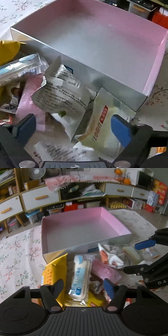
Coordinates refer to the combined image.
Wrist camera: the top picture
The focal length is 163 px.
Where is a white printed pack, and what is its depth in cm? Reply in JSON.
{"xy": [62, 96], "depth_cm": 17.4}
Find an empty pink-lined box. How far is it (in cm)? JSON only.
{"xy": [97, 37], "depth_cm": 32.6}
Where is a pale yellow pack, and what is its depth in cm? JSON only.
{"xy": [101, 127], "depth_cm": 19.2}
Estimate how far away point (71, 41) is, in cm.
31.5
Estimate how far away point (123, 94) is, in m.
0.210
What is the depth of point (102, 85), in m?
0.219
